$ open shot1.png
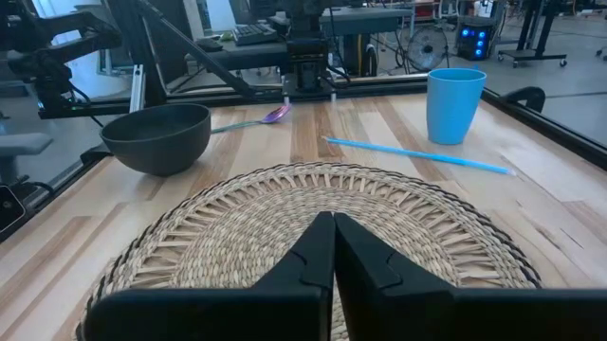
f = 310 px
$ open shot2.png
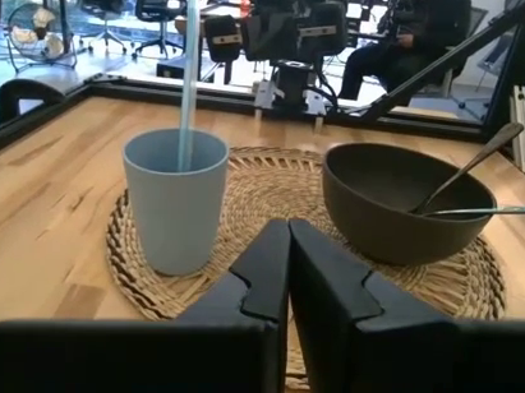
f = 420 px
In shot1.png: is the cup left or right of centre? right
